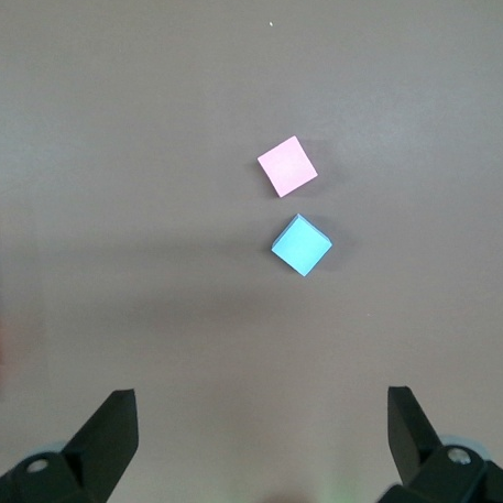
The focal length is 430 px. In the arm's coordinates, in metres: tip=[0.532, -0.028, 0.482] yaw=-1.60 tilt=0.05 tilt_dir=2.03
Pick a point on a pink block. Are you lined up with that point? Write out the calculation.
Pink block: at (286, 166)
Going straight down, the gripper lands at: (292, 241)
Gap right in the image: about -0.008 m
Gap up in the image: about 0.102 m
Image right, in the arm's axes = (cos(yaw), sin(yaw)) = (cos(-1.60), sin(-1.60)) = (-0.029, -1.000)
Image up, in the arm's axes = (-sin(yaw), cos(yaw)) = (1.000, -0.029)
Move = gap right * image right + gap up * image up = -0.008 * (-0.029, -1.000) + 0.102 * (1.000, -0.029) = (0.102, 0.005) m
Target = tip + move = (0.532, -0.028) + (0.102, 0.005) = (0.634, -0.023) m
Length of the move = sqrt(0.102^2 + 0.005^2) = 0.102 m
Lined up (within 0.02 m)? 0.102 >= 0.02, so no
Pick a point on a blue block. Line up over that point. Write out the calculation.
Blue block: at (302, 244)
Going straight down, the gripper lands at: (292, 241)
Gap right in the image: about 0.012 m
Gap up in the image: about -0.005 m
Image right, in the arm's axes = (cos(yaw), sin(yaw)) = (cos(-1.60), sin(-1.60)) = (-0.029, -1.000)
Image up, in the arm's axes = (-sin(yaw), cos(yaw)) = (1.000, -0.029)
Move = gap right * image right + gap up * image up = 0.012 * (-0.029, -1.000) + (-0.005) * (1.000, -0.029) = (-0.005, -0.012) m
Target = tip + move = (0.532, -0.028) + (-0.005, -0.012) = (0.527, -0.040) m
Length of the move = sqrt((-0.005)^2 + (-0.012)^2) = 0.013 m
Lined up to begin with (within 0.02 m)? 0.013 < 0.02, so yes
